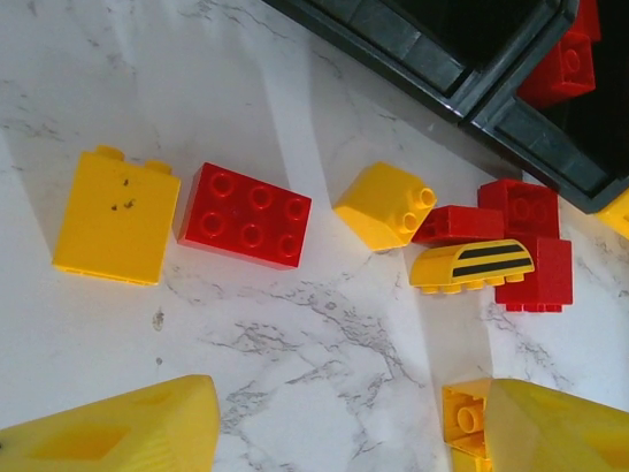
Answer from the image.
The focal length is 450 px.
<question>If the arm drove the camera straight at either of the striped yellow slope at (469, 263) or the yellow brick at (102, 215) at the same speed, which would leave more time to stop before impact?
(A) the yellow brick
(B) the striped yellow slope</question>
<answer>B</answer>
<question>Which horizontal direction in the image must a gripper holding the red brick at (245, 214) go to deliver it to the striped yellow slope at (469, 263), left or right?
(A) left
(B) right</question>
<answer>B</answer>
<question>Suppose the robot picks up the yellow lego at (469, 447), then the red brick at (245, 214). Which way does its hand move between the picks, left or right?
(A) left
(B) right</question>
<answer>A</answer>
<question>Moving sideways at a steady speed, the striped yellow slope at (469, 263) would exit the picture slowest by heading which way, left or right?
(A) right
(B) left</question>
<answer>B</answer>
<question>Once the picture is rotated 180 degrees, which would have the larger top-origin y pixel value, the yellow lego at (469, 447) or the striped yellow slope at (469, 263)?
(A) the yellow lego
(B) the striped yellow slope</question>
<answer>B</answer>
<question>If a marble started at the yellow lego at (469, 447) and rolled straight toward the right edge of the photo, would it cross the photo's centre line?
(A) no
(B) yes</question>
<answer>A</answer>
